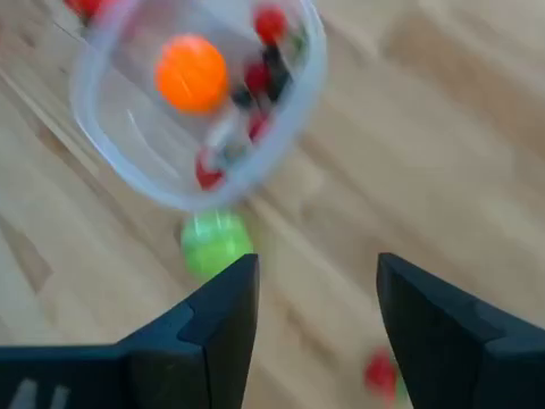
In the image from the wrist camera, what shift lines the gripper up on the orange fruit located at (191, 68)? Round it.
8 centimeters left, then 6 centimeters up
Left or right of the gripper: the green ball located at (216, 239)?
left
Along the gripper's pointing direction, how far is the fingertip plane from the green ball located at (216, 239)? Round it.
around 12 centimeters
